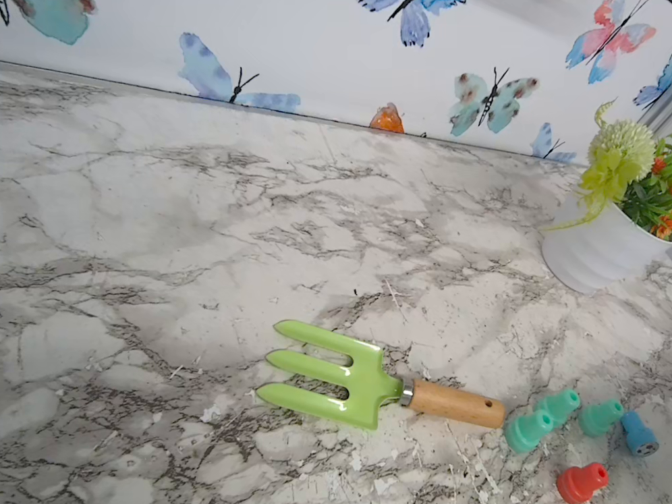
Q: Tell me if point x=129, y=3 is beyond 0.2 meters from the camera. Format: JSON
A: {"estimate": true}
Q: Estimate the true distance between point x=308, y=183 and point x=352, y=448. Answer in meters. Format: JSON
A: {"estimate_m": 0.253}
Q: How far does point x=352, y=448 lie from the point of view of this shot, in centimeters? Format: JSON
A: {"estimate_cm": 31.3}
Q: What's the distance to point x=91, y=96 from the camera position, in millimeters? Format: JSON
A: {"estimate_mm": 442}
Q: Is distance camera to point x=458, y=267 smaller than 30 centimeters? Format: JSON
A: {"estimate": false}
